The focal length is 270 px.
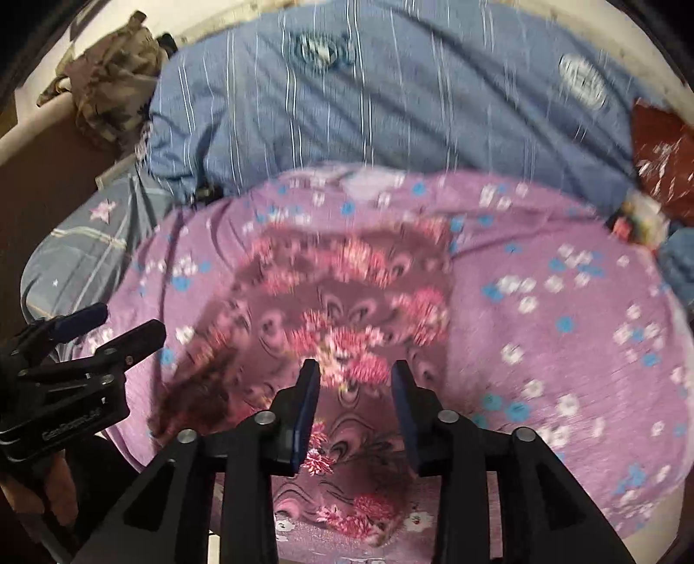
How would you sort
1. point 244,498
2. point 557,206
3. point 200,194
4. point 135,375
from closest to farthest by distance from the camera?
point 244,498, point 135,375, point 557,206, point 200,194

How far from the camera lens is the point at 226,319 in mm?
225

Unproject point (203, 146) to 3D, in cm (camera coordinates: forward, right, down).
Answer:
(46.7, -34.0, -34.2)

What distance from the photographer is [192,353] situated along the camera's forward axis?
207 mm

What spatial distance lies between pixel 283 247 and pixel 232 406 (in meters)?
0.18

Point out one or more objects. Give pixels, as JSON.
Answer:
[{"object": "camouflage cloth", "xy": [113, 70]}]

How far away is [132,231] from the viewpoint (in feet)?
1.31

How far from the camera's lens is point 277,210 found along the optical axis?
16.52 inches

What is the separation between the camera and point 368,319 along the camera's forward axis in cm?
21.9

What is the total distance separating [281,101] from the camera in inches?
15.87

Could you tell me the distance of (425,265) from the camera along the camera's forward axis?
0.834 ft

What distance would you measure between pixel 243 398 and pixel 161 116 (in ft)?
2.38

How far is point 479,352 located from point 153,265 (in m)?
0.47

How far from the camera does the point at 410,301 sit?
22.6 cm

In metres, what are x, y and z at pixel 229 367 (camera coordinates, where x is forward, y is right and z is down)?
(0.201, -0.102, 0.059)

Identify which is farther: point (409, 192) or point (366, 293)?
point (409, 192)

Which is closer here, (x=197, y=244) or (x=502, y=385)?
(x=502, y=385)

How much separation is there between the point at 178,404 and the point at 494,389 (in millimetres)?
269
